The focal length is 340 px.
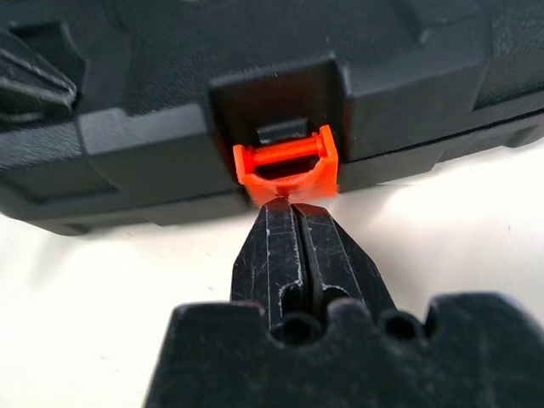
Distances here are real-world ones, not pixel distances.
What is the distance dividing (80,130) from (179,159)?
0.03m

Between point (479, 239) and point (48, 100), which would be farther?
point (479, 239)

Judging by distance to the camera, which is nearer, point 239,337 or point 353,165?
point 239,337

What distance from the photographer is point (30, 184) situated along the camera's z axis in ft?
0.33

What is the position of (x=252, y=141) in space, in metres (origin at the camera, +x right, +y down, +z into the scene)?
(-0.005, -0.019, 0.104)

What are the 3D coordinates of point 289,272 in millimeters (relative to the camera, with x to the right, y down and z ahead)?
(4, 14, 66)

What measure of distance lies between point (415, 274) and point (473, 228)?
0.092 ft

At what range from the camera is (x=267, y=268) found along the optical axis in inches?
2.66

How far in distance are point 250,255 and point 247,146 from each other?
0.132ft

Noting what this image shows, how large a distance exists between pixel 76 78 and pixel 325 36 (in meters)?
0.07

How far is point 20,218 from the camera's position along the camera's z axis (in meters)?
0.11

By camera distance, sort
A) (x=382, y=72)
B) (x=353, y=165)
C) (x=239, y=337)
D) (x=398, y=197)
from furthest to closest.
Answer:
1. (x=398, y=197)
2. (x=353, y=165)
3. (x=382, y=72)
4. (x=239, y=337)

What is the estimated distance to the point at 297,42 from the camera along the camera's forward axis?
85 mm

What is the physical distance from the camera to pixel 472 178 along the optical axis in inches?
5.03

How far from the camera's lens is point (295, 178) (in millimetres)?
104

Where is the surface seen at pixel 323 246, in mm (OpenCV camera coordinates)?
(12, 10, 75)

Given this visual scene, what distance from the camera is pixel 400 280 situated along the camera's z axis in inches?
4.57

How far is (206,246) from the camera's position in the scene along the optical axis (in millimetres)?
134

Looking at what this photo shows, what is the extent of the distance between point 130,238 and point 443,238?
0.12 metres

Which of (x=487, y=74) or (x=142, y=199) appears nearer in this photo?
(x=487, y=74)

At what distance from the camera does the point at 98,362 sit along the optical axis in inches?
4.79

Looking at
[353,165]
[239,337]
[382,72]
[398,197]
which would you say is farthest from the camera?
[398,197]

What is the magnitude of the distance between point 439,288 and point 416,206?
31mm
